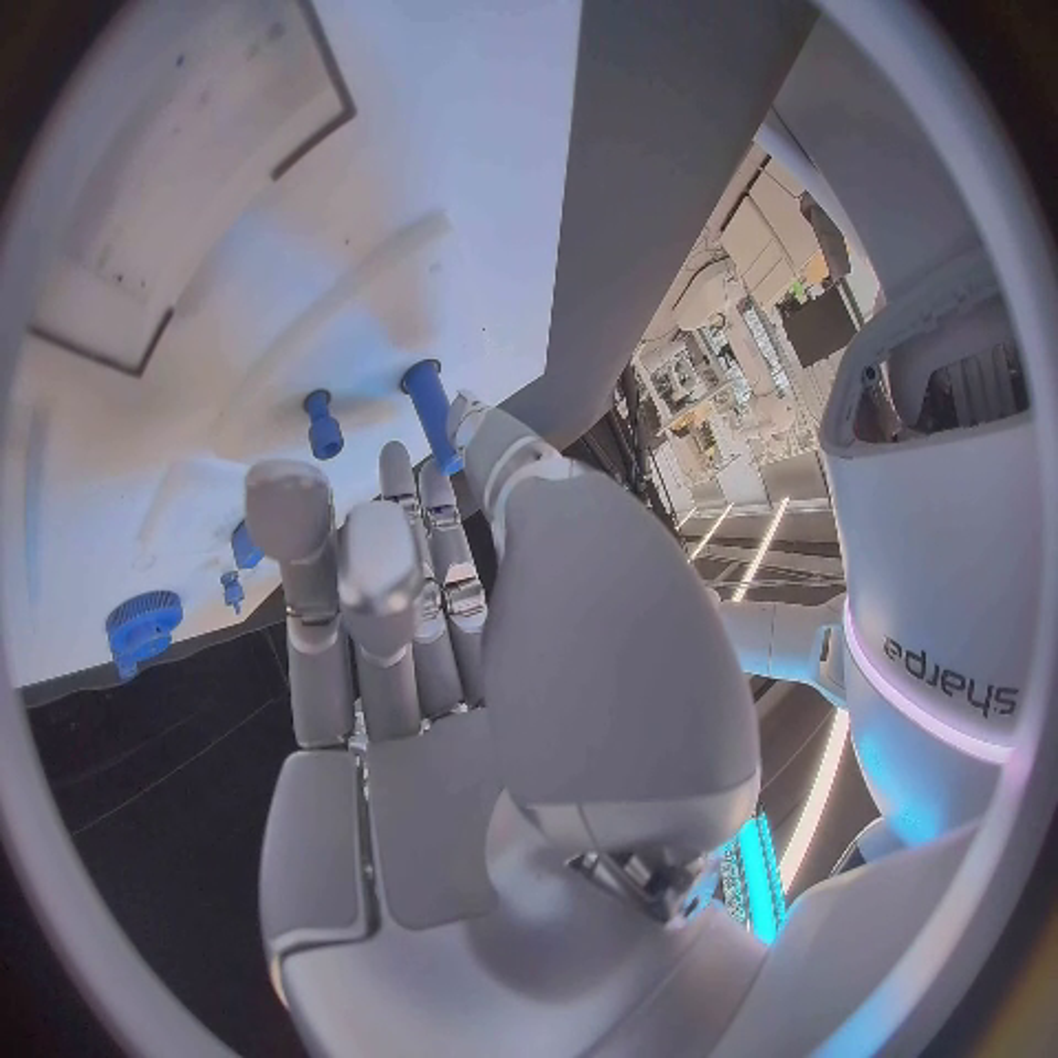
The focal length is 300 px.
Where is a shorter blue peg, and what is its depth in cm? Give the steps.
Pixel: (322, 417)
Opposite edges: (311, 394), (331, 457)
Span in the image = √((331 − 311)² + (457 − 394)²) = 66 px
Actual span ≈ 2.3 cm
Depth = focal length × actual span / span in the image = 300 × 2.3 / 66 = 10.5 cm
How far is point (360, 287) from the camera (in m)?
0.08
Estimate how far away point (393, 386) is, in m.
0.13
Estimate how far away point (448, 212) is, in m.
0.08
